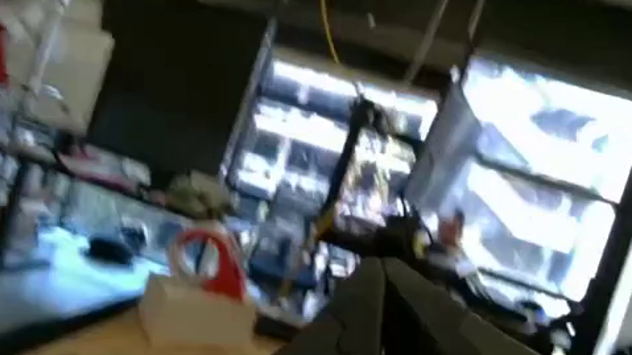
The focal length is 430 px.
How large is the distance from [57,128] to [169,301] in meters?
3.09

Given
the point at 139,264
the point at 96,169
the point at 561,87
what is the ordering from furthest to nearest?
1. the point at 139,264
2. the point at 561,87
3. the point at 96,169

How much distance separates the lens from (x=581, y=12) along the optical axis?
9.616ft

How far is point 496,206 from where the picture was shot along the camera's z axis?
3.08 metres

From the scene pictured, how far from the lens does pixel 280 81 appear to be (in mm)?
3237

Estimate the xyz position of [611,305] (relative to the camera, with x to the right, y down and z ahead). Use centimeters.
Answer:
(47.4, 20.5, 64.4)

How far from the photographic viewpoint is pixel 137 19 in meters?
3.29

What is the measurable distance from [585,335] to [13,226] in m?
3.31

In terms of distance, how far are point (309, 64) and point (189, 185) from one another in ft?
4.58

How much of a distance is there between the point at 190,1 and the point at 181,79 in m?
0.58

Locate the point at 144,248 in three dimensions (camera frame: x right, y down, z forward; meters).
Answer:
(-1.491, 0.627, 3.760)

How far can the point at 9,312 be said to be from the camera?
2.26 meters

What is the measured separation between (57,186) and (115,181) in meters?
1.91

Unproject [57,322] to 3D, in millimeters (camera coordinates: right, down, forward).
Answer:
(-328, 185, 545)

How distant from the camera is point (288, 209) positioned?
3.26 meters

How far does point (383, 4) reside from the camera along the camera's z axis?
3.14 meters

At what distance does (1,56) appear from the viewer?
1331mm

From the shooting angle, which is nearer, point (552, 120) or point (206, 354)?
point (206, 354)

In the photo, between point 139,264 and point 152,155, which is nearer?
point 152,155

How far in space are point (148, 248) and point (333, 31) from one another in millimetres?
2391

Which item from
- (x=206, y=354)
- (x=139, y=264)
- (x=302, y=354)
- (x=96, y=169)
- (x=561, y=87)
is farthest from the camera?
(x=139, y=264)

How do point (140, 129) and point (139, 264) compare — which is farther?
point (139, 264)

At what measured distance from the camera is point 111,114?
3.24 m
